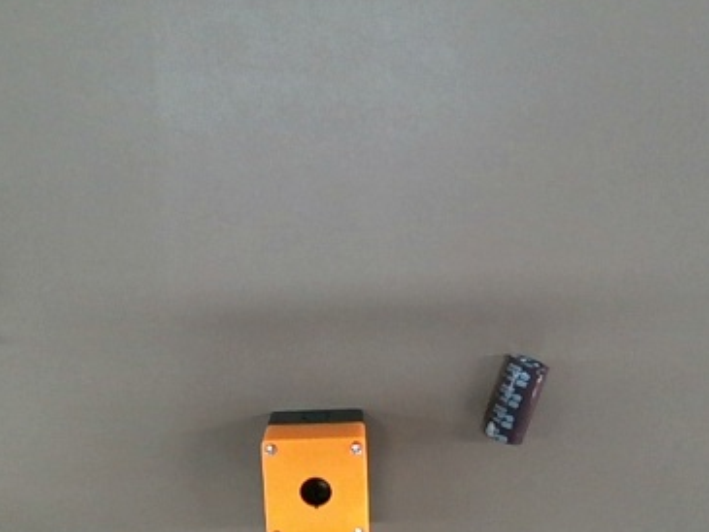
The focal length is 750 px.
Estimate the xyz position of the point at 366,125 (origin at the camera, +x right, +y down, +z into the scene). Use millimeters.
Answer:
(8, -99, 538)

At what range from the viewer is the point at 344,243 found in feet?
1.803

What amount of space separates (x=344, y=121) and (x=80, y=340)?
255 millimetres

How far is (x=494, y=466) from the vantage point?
575 mm

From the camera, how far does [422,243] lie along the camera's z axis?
55.0 cm

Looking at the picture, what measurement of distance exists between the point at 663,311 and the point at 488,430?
6.15 inches

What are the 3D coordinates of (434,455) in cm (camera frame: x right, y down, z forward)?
(6.1, 14.6, 57.3)

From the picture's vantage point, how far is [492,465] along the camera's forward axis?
0.575 meters

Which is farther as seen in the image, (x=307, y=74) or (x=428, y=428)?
(x=428, y=428)

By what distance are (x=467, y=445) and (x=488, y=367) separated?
63mm

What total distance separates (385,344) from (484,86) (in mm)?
198

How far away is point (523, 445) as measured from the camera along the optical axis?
57.3 centimetres

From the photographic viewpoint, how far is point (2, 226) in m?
0.544

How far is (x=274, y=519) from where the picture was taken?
514 millimetres

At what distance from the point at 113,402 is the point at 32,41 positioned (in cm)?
26.7

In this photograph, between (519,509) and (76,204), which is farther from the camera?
(519,509)

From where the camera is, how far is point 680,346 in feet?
1.849

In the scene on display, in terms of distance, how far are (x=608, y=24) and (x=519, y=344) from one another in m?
0.234

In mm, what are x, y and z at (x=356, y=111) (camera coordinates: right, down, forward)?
(1, -108, 536)

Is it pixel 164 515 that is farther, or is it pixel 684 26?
pixel 164 515

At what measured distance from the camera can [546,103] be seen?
0.538 metres
